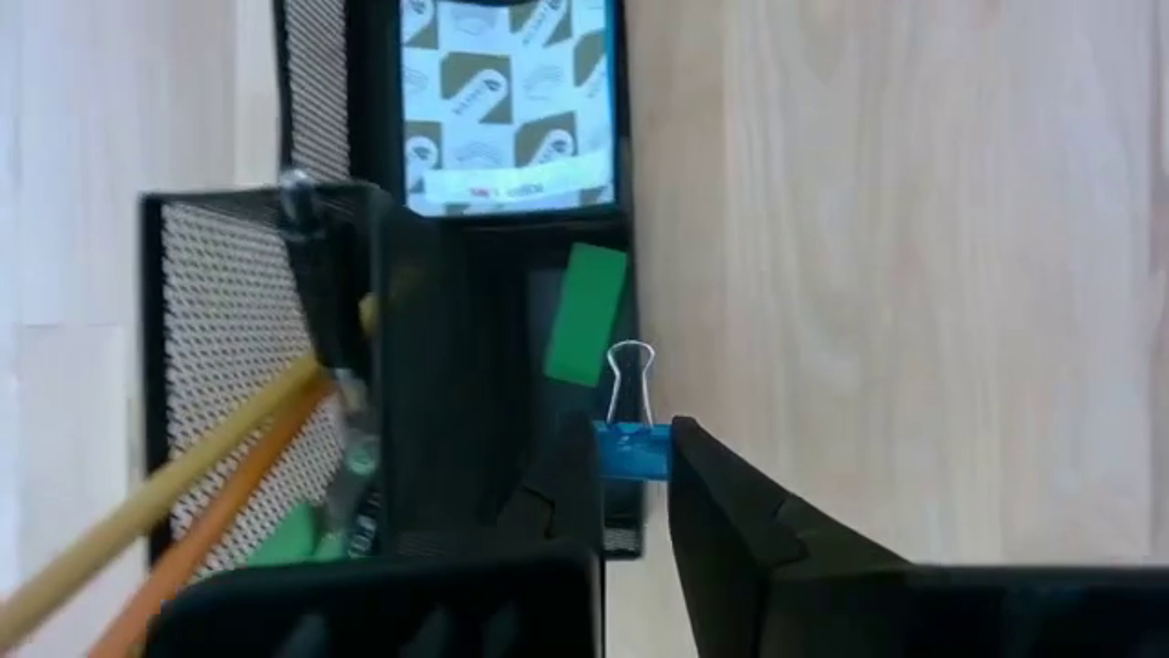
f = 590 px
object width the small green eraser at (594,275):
0.02 m.
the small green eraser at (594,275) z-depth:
0.20 m.
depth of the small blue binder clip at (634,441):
0.10 m.
